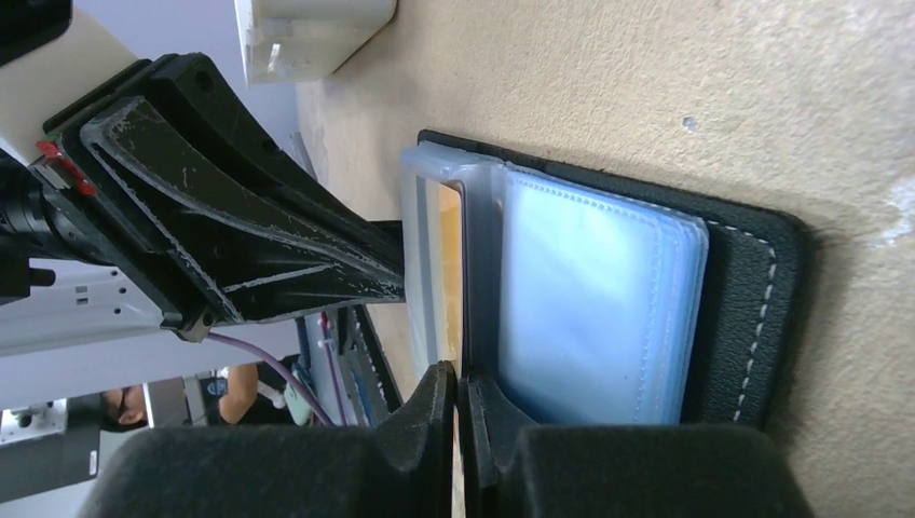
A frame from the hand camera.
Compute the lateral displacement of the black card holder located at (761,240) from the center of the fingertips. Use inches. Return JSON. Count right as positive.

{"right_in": 1.7}

